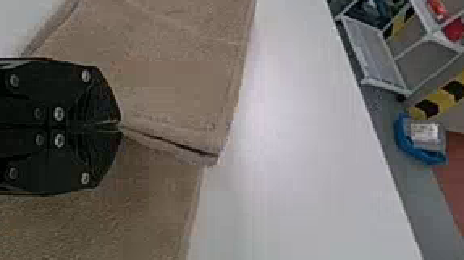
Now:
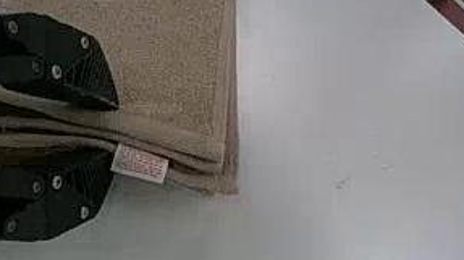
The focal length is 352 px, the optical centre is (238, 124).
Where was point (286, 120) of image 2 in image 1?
out of view
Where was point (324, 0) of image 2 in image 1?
[283, 259]
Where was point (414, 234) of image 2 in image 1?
out of view
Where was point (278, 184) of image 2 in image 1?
out of view
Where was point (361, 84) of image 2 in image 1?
out of view
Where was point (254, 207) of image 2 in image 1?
out of view
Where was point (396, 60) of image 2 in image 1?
out of view
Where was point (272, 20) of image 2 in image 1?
out of view
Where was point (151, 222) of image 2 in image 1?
out of view
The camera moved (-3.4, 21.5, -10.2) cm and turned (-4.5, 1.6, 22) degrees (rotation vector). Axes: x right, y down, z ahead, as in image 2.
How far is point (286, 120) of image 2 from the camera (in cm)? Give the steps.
Match in image 1: out of view, so can't triangulate
Depth: about 27.7 cm
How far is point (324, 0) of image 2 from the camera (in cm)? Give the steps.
Match in image 1: (283, 259)
Lens distortion: small
With the camera's turn undone = (283, 259) rotated by (4.5, -1.6, -22) degrees = (313, 204)
Shift in y = 204 - 0 = 204 px
Pixels from centre = 204 - 124 = 80 px
Depth = (focal length * move down - pixels from centre * move ahead) / shift = (352 * 21.5 - 80 * (-10.2)) / 204 = (7568 - (-816)) / 204 = 8384 / 204 = 41.1 cm
